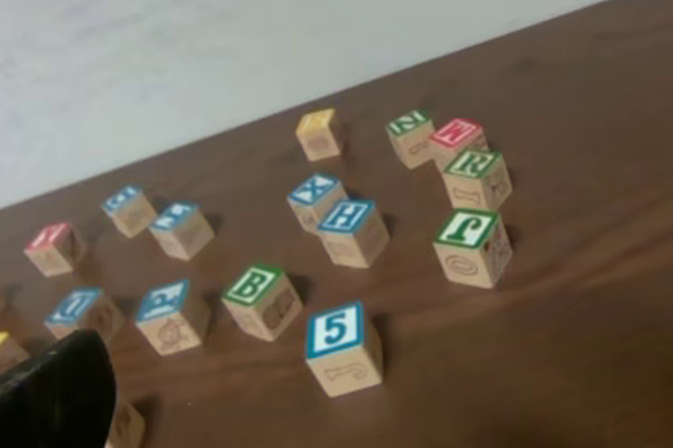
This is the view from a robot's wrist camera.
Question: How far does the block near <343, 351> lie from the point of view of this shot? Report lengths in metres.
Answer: 0.292 m

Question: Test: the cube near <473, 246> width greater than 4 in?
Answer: no

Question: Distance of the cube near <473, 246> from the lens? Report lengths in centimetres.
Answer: 32.2 cm

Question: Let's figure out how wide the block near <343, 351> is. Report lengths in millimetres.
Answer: 37 mm

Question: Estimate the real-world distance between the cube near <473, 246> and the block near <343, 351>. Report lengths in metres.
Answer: 0.085 m

